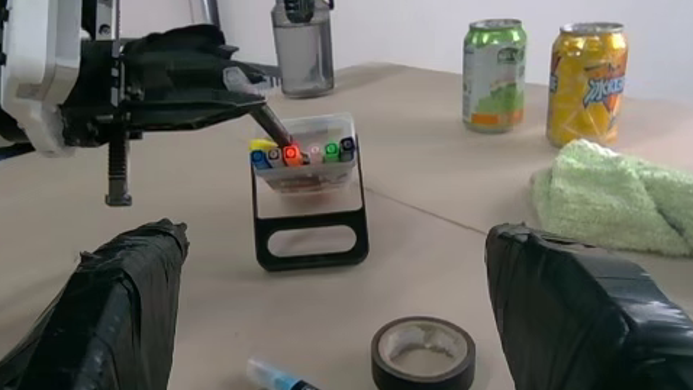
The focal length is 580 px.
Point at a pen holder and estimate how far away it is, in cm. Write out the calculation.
Pixel: (313, 193)
Opposite edges: (300, 119), (314, 266)
Size in pixels = sqrt((314 - 300)**2 + (266 - 119)**2) = 148 px
Real size ~ 9.9 cm
Distance = focal length * real size / size in pixels = 580 * 9.9 / 148 = 38.8 cm
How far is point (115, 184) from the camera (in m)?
0.34
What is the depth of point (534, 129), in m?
0.57
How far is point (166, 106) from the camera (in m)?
0.30
